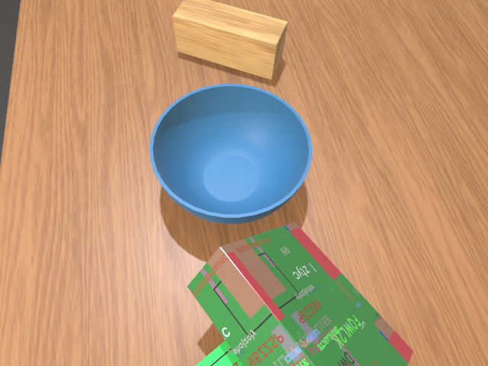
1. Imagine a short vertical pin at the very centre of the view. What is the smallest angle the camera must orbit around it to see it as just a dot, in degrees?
30°.
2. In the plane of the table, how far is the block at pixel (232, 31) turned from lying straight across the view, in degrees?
20°.
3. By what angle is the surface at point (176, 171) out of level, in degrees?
52°.
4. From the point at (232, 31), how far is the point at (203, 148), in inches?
5.5 in.
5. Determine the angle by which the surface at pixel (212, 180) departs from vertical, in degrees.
90°.
